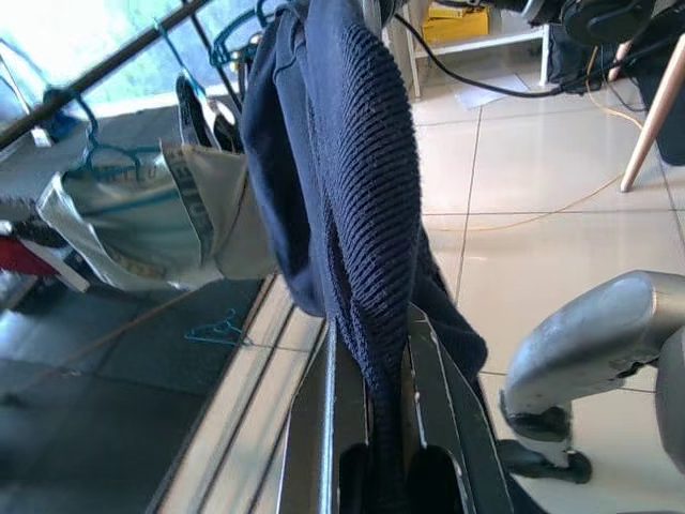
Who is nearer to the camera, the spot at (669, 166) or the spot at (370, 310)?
the spot at (370, 310)
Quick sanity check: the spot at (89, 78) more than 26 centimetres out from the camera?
yes
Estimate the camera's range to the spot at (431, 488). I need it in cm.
6.7 centimetres
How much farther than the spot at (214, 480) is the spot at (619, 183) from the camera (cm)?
26.3 centimetres
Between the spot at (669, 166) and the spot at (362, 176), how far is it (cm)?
164.7 centimetres
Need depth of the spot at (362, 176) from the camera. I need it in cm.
7.3 centimetres
